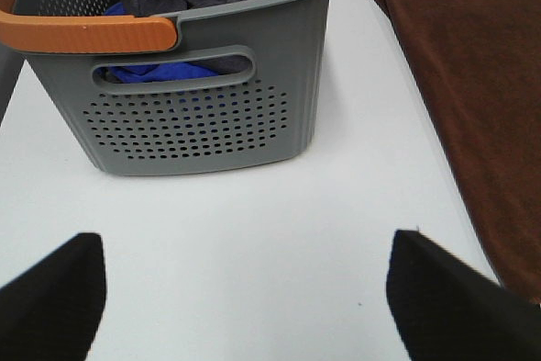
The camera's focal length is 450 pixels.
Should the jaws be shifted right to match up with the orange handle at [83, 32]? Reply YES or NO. NO
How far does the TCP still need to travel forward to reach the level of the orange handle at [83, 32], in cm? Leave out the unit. 21
